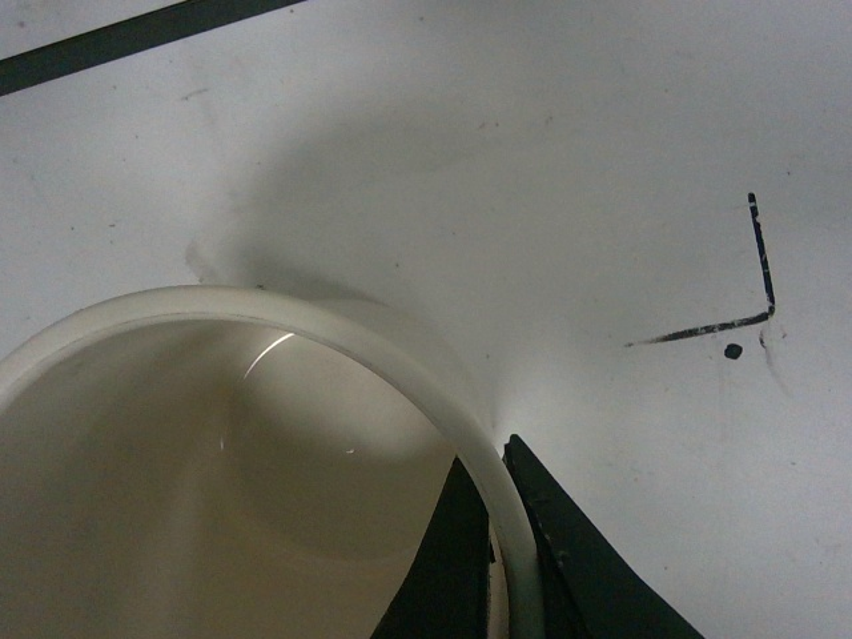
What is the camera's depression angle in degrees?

83 degrees

